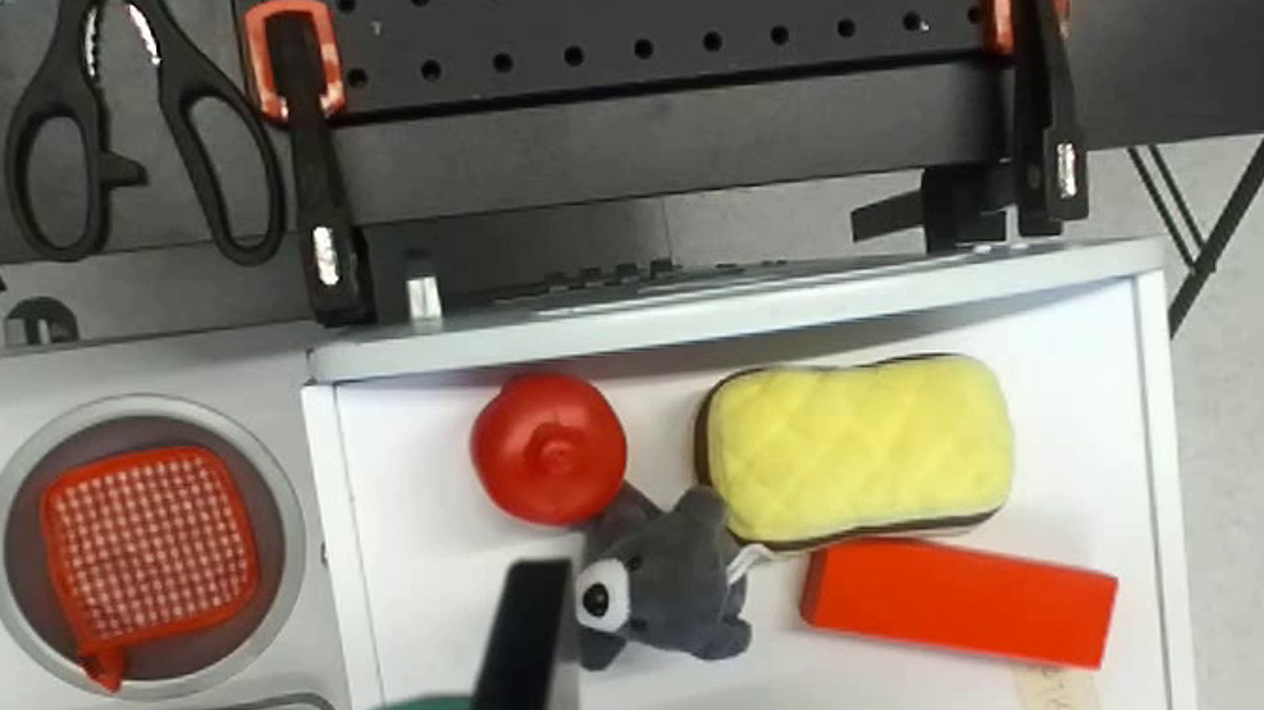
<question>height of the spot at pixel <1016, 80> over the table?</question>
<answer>Approx. 0.017 m</answer>
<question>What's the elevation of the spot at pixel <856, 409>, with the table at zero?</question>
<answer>Approx. 0.178 m</answer>
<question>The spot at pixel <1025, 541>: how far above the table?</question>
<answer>Approx. 0.138 m</answer>
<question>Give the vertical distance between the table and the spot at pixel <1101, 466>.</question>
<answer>Approx. 0.138 m</answer>
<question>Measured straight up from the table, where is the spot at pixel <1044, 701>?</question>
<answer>Approx. 0.140 m</answer>
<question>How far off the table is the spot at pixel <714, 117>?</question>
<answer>Approx. 0.000 m</answer>
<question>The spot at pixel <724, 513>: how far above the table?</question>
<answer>Approx. 0.177 m</answer>
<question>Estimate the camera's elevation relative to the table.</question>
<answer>Approx. 0.521 m</answer>
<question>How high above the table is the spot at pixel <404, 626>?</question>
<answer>Approx. 0.133 m</answer>
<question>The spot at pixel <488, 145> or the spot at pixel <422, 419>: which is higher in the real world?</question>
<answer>The spot at pixel <422, 419></answer>
